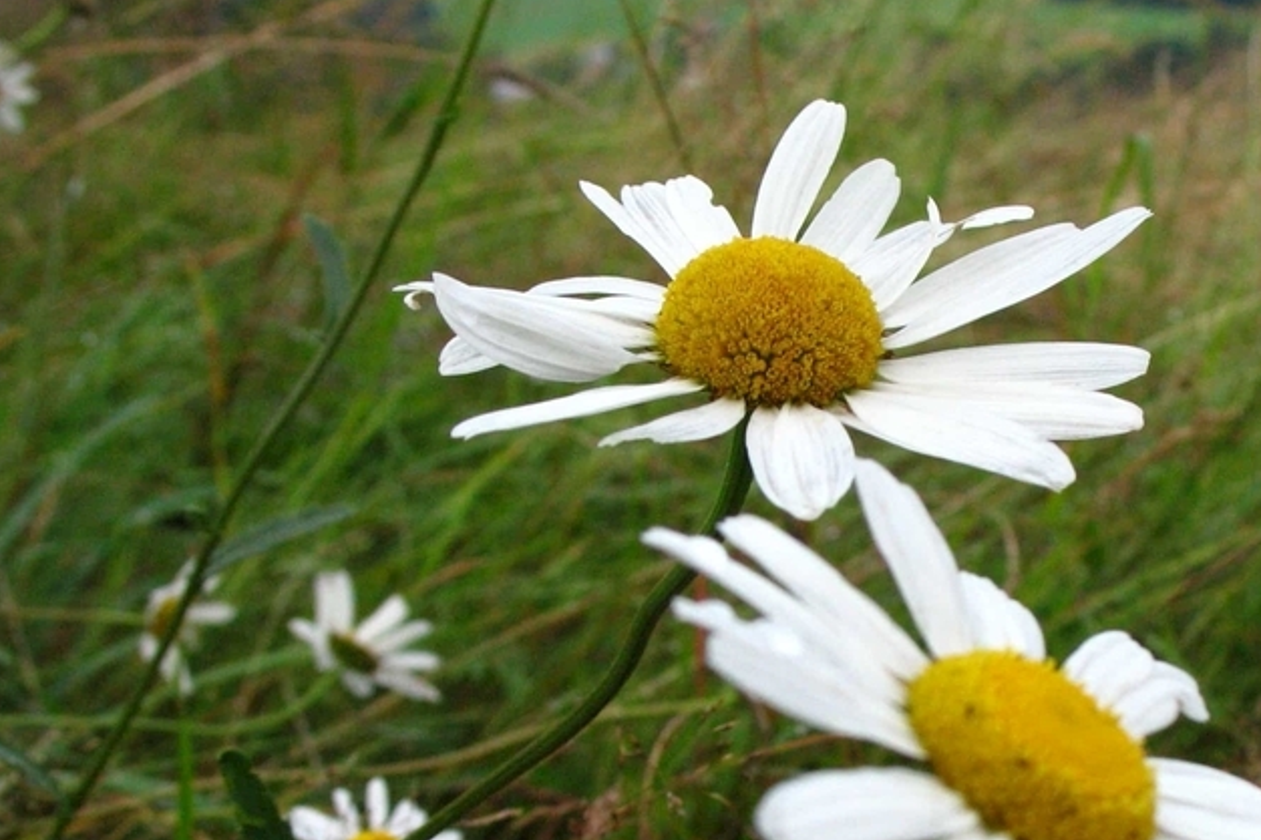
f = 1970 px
Question: How long is the white petal at <1002, 276> from one end to the other?
Answer: 19 millimeters

Question: real length of the white daisy flower at <807, 330>?
Answer: 47 millimeters

Question: How wide do my fingers need to spread to hold the white petal at <1002, 276>?
Answer: 4 millimeters

Question: The yellow pollen disc at <1036, 760> is how far from the green stem at <457, 804>?
Answer: 41 millimeters

Question: need distance the white petal at <1002, 276> to the white daisy flower at <807, 330>
Answer: 17 millimeters

